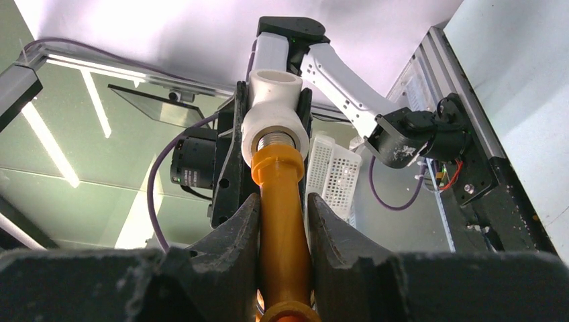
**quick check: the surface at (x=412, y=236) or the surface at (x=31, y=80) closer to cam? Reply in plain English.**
Pretty sure it's the surface at (x=412, y=236).

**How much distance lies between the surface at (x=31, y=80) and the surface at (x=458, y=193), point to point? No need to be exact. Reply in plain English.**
90 centimetres

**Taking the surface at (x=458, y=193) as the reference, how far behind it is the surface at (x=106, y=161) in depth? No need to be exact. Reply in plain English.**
The gap is 95 centimetres.

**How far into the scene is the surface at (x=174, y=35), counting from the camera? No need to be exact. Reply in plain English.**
69 centimetres, roughly.

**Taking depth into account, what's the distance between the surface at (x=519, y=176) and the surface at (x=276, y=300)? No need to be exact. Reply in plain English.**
They're about 40 centimetres apart.

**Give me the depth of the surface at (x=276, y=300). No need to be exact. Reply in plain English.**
Roughly 9 centimetres from the viewpoint.

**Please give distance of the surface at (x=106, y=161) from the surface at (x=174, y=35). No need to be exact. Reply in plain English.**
Somewhere around 97 centimetres.

